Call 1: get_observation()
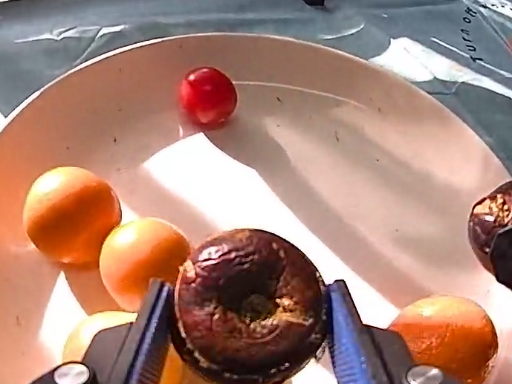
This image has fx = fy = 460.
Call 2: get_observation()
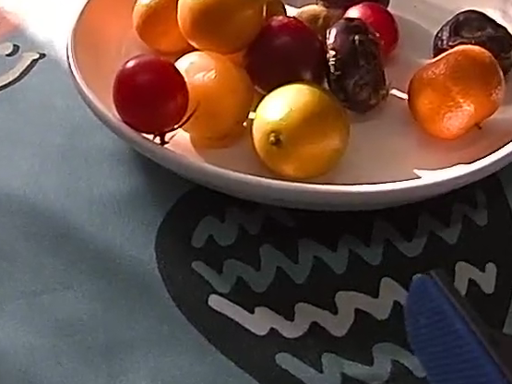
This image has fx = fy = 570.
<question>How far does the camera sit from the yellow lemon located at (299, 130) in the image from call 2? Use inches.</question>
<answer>8.1 inches</answer>
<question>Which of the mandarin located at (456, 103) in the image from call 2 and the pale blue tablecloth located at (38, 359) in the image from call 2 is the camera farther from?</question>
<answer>the mandarin</answer>
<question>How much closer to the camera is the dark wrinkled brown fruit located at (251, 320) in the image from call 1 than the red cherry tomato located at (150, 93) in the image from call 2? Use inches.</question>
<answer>4.4 inches</answer>
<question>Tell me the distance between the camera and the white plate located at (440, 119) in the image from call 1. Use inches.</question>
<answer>9.4 inches</answer>
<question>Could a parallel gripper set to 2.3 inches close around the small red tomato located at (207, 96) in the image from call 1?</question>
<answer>yep</answer>
